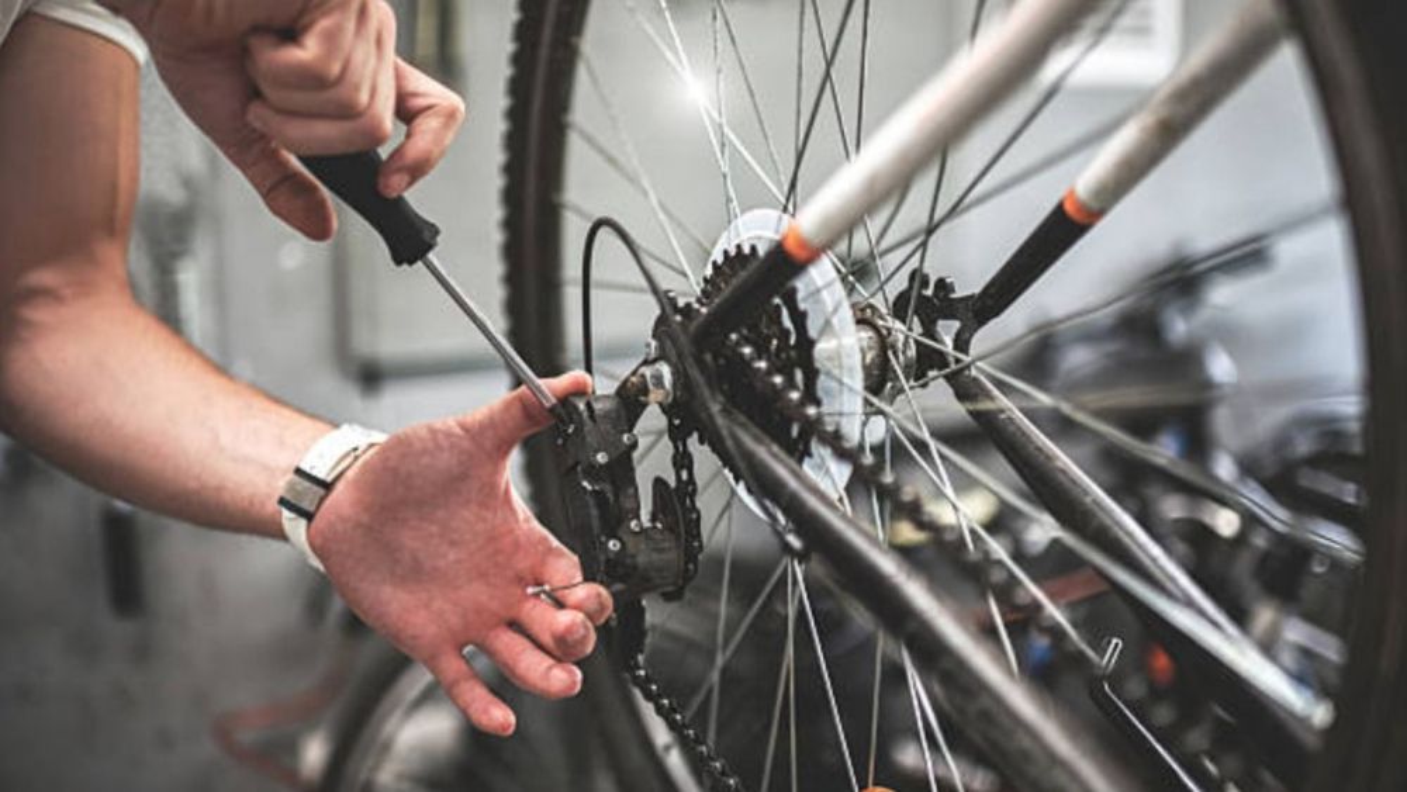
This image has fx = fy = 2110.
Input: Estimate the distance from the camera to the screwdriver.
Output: 894 mm
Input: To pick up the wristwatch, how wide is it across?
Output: 19 mm
